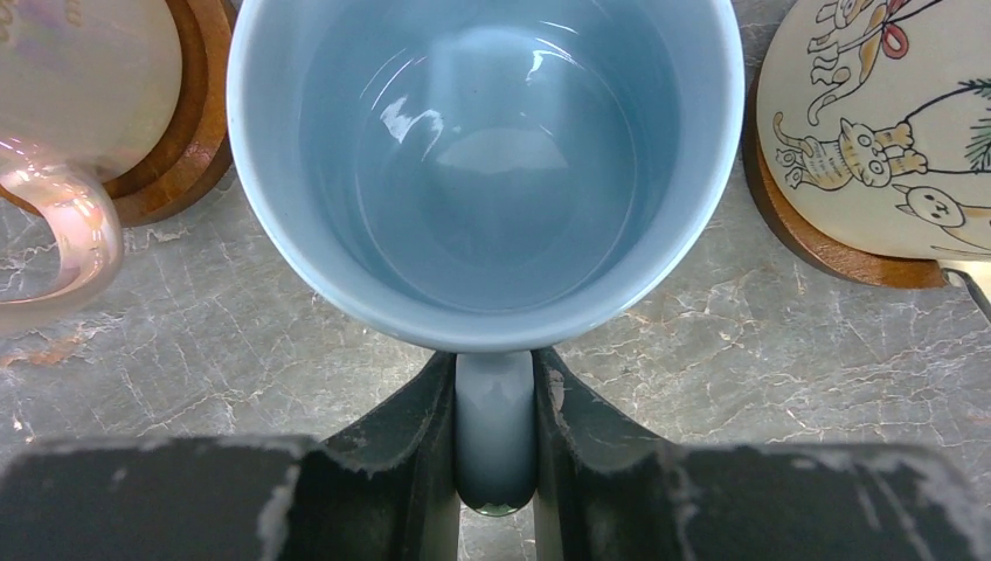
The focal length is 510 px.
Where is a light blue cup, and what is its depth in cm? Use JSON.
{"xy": [483, 143], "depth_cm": 15.3}
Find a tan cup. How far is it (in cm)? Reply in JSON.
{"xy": [91, 57], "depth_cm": 13.5}
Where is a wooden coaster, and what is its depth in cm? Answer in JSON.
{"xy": [184, 166], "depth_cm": 17.6}
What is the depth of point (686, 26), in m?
0.093
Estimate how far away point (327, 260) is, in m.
0.094
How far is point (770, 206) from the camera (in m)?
0.173
